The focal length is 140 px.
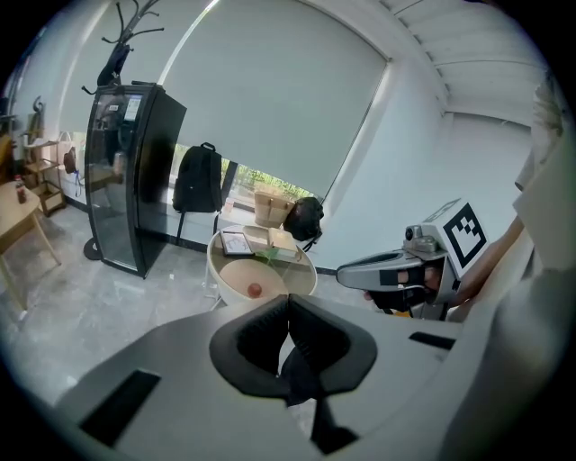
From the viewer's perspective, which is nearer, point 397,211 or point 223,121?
point 223,121

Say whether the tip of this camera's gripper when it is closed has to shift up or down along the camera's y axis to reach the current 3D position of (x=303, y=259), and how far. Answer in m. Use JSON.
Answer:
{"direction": "down", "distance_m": 0.157}

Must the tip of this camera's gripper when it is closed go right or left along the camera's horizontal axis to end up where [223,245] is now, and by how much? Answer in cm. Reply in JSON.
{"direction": "left", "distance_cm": 33.2}

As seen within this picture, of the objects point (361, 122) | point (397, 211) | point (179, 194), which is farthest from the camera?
point (397, 211)

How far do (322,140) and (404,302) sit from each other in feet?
4.43

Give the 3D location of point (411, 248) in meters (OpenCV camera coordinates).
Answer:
(0.174, 0.027, 0.151)

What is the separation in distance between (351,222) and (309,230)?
51.5 cm

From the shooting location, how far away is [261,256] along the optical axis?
72.5cm

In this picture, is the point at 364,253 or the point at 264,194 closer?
the point at 264,194

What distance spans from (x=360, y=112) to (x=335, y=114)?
1.030ft

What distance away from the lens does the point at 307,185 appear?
1.30 metres

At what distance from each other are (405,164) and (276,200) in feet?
4.79

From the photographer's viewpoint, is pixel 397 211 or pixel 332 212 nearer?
pixel 332 212

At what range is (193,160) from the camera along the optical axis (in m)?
0.81

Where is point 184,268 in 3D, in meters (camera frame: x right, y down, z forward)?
(-0.815, 0.322, 0.918)

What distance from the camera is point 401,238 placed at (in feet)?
5.40

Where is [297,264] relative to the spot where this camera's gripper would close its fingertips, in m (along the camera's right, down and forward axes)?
(0.057, 0.173, 0.732)

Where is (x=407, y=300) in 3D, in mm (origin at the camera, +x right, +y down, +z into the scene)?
(160, 96, 134)

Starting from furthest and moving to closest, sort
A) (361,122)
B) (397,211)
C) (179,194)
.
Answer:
(397,211)
(361,122)
(179,194)

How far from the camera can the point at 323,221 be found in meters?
1.37

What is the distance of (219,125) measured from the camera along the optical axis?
0.88 m

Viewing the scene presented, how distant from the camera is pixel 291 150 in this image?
110.7 cm

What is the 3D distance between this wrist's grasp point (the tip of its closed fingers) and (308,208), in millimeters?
1055

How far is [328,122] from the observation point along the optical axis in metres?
1.04

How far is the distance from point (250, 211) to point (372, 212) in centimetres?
129.2

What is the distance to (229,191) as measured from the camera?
1.19 meters

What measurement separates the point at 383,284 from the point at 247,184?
4.392ft
